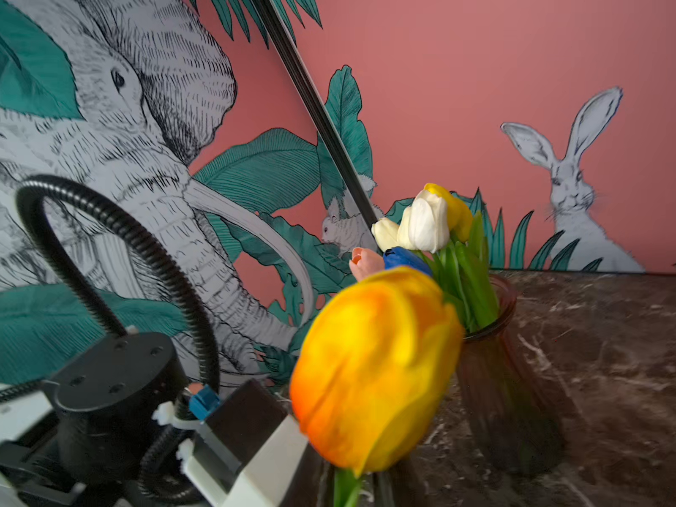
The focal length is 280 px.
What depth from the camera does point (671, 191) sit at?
0.40m

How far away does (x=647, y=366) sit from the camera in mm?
339

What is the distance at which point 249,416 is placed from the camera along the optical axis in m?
0.12

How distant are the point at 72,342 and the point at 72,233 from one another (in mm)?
199

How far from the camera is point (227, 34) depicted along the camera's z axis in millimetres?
727

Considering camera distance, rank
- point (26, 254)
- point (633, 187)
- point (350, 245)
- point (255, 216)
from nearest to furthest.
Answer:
point (633, 187), point (26, 254), point (255, 216), point (350, 245)

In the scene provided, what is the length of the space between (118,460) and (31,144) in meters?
0.65

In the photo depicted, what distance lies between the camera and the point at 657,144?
15.23 inches

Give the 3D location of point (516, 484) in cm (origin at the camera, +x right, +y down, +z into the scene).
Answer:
(4.5, 5.4, 6.7)

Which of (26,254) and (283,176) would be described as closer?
(26,254)

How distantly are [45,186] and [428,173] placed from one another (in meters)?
0.70

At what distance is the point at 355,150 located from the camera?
32.93 inches

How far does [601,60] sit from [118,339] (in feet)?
2.07

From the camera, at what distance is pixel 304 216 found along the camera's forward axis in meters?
0.83

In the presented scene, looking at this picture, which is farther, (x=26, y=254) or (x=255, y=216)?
(x=255, y=216)

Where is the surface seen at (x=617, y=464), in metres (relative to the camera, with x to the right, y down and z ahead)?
(0.300, 0.210, 0.283)

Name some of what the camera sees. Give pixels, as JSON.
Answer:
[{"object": "bloom", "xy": [370, 364]}]

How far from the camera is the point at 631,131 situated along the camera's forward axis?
40.1cm
